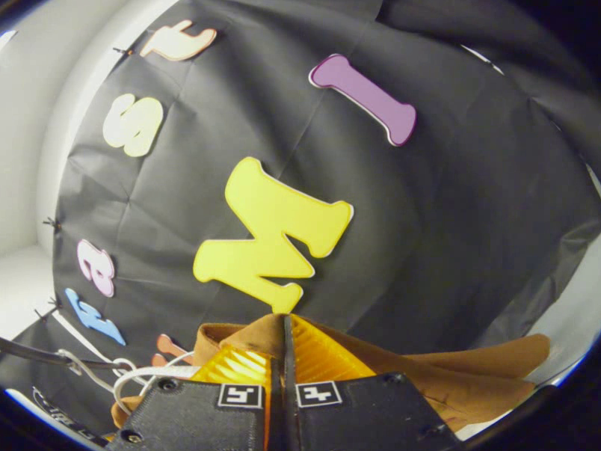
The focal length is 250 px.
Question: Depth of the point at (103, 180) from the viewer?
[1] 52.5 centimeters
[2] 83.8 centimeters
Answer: 1

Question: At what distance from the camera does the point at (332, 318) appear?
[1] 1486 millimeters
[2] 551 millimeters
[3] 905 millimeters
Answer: 2

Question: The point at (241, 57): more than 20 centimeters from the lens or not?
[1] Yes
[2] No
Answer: 1

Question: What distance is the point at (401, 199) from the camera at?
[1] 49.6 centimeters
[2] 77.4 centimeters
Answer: 1

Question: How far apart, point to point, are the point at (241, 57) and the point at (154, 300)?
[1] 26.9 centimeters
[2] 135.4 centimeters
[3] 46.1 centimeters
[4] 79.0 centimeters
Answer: 4

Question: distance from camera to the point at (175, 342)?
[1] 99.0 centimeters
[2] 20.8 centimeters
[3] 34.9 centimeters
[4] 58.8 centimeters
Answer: 4

